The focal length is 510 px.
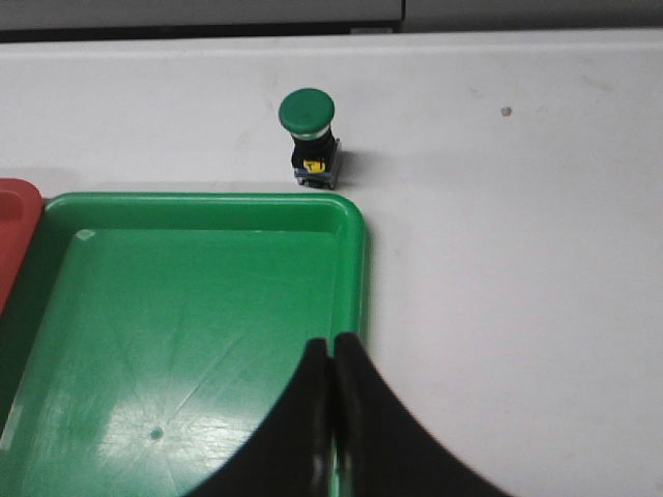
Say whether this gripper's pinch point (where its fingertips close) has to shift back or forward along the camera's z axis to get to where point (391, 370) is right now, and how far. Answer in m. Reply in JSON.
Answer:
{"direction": "forward", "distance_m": 0.214}

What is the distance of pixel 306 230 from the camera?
38.1 cm

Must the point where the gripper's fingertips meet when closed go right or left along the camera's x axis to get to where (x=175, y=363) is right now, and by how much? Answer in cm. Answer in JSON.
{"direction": "left", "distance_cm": 10.6}

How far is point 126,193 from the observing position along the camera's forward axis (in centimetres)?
38.8

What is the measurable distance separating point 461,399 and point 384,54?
0.993 ft

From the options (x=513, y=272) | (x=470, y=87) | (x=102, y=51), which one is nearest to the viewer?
(x=513, y=272)

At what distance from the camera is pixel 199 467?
31.4 cm

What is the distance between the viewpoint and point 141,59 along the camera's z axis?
0.494 meters

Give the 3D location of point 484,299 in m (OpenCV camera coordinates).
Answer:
(0.105, 0.043, 0.346)

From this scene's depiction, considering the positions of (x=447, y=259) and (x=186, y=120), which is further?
(x=186, y=120)

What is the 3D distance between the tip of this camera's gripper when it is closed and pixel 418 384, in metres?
0.223

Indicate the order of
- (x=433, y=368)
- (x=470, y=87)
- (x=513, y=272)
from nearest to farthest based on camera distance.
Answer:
1. (x=433, y=368)
2. (x=513, y=272)
3. (x=470, y=87)

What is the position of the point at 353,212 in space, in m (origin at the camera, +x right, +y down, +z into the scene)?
(0.018, -0.017, 0.358)

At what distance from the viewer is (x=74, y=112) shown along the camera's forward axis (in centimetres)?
47.1

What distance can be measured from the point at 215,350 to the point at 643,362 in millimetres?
272

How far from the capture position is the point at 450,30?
0.473 m

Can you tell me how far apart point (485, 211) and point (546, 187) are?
0.049 metres

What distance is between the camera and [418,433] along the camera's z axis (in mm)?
75

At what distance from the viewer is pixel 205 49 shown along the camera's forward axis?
19.31 inches

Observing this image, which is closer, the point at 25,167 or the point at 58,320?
the point at 58,320

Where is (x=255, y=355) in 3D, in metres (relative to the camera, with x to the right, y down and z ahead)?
(-0.049, 0.080, 0.344)

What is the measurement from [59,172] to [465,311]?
351 mm

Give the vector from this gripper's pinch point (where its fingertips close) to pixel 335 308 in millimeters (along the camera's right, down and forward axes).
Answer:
(2, 16, 228)

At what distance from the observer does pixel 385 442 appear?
7.2cm

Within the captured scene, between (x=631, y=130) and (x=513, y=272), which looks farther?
(x=631, y=130)

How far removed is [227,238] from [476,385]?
20.4 centimetres

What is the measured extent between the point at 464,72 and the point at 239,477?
0.432 metres
